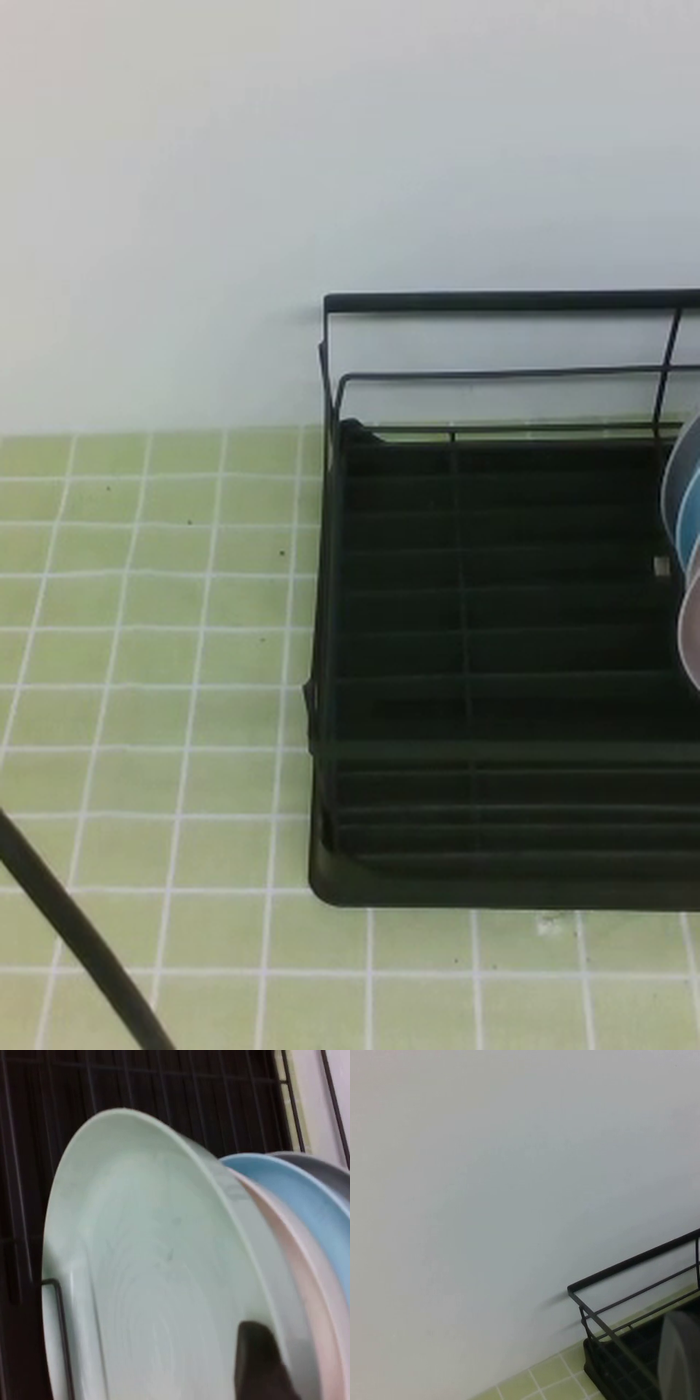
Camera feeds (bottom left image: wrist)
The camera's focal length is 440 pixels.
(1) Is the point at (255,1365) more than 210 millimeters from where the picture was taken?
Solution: no
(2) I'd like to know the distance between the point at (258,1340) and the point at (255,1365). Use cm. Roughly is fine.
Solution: around 1 centimeter
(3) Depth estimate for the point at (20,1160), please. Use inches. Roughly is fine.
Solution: around 12 inches
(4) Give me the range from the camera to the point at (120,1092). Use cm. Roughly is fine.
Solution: around 34 centimeters
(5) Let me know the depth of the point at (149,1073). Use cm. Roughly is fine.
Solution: around 35 centimeters
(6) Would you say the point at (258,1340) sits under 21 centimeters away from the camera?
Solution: yes
